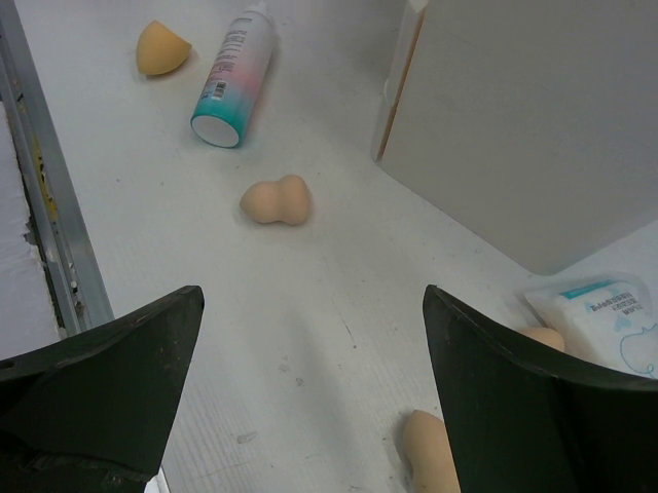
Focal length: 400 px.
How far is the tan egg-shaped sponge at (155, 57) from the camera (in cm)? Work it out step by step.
True size ~ 4.6 cm
Edges: (144, 73), (173, 32)
Size in pixels = sqrt((173 - 144)**2 + (73 - 32)**2) = 50 px
Depth = focal length * true size / size in pixels = 400 * 4.6 / 50 = 36.8 cm
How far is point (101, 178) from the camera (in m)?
0.346
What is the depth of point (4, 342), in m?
0.290
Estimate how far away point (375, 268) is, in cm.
32.8
